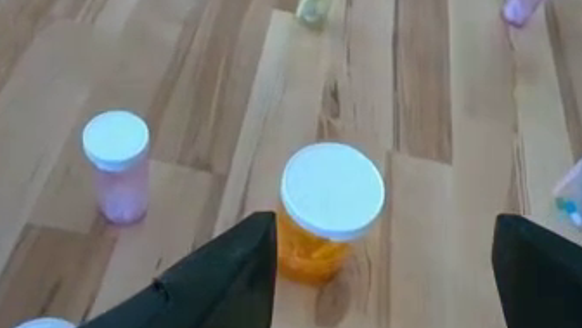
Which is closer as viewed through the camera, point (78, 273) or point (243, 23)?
point (78, 273)

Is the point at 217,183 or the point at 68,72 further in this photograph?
the point at 68,72

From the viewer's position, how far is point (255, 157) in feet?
1.06

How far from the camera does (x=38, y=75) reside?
1.080 ft

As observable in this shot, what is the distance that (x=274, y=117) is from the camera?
1.116 ft

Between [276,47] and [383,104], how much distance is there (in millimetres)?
81

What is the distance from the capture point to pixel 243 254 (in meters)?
0.09

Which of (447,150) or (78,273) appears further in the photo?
(447,150)

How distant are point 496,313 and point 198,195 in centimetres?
17.0

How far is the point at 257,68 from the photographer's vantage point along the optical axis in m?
0.36

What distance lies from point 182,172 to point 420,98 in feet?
0.54

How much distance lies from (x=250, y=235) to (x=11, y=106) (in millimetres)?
268

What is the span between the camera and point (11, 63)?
1.085ft

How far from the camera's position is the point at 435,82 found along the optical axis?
380mm

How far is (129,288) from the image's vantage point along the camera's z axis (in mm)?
271

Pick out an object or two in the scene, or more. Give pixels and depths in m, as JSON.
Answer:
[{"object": "orange bottle", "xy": [328, 212], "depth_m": 0.235}]

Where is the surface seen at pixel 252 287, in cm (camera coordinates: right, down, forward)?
(-0.5, 1.8, 8.3)

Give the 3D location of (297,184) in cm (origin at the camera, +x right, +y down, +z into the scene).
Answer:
(0.3, 0.9, 24.1)
